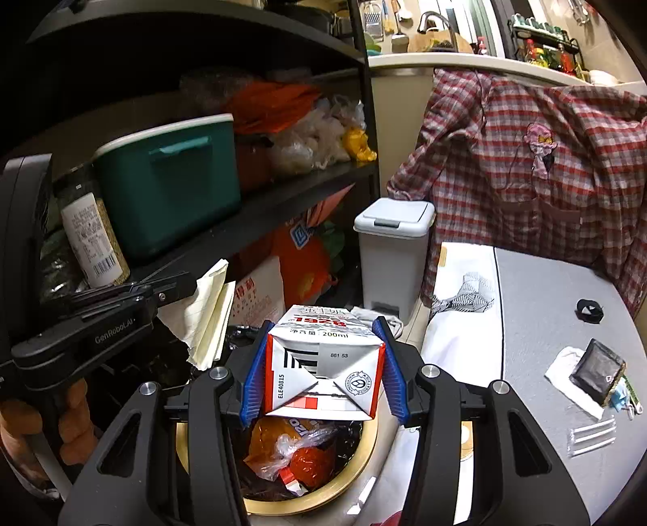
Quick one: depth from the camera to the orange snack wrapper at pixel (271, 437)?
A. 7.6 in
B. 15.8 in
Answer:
B. 15.8 in
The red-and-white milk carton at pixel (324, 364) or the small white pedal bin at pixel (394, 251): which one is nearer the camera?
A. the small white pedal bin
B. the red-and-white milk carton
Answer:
B. the red-and-white milk carton
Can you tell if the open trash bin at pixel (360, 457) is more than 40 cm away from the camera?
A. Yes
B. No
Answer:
B. No
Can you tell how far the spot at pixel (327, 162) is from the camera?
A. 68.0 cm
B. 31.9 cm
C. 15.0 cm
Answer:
A. 68.0 cm
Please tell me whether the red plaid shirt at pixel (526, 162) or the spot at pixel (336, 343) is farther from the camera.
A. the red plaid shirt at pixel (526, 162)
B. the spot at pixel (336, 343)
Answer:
A. the red plaid shirt at pixel (526, 162)
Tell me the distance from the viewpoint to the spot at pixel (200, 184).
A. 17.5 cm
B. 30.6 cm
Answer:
B. 30.6 cm
